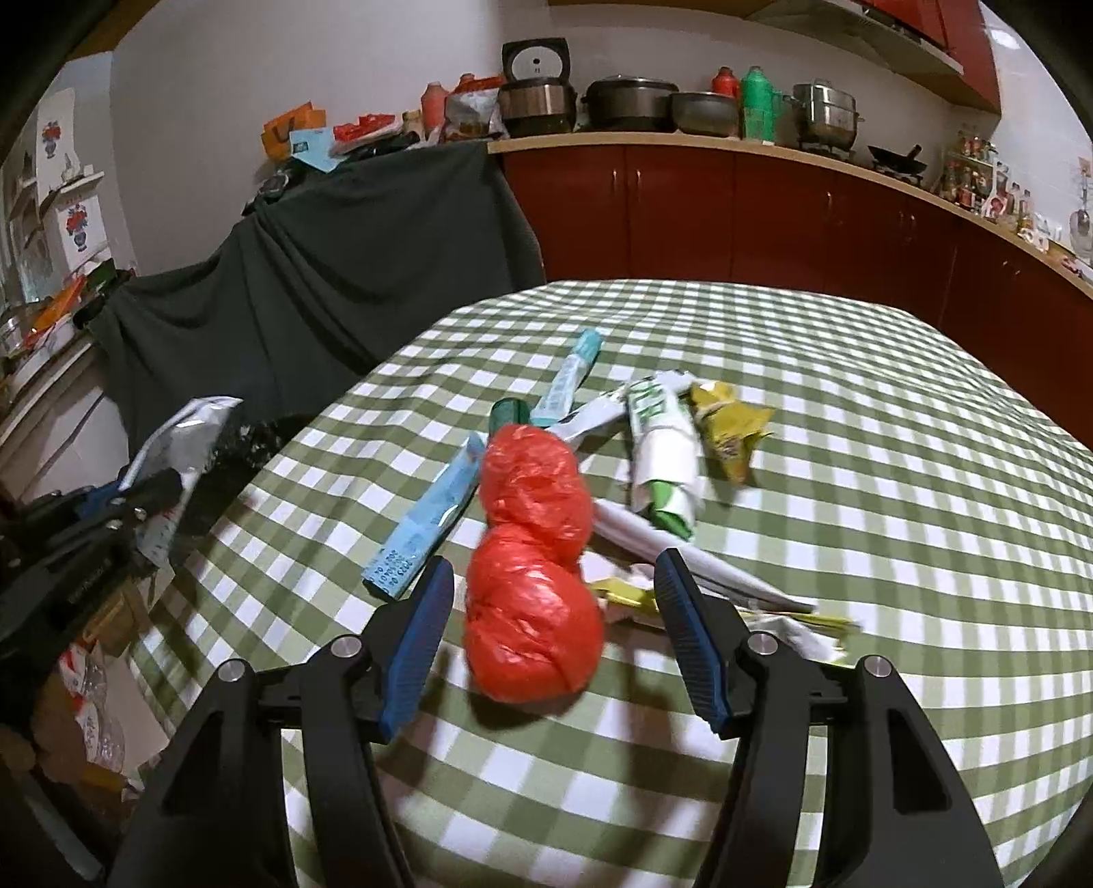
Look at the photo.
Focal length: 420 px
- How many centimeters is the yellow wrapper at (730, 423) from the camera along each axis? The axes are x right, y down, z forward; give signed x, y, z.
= (8.7, -1.7, 19.1)
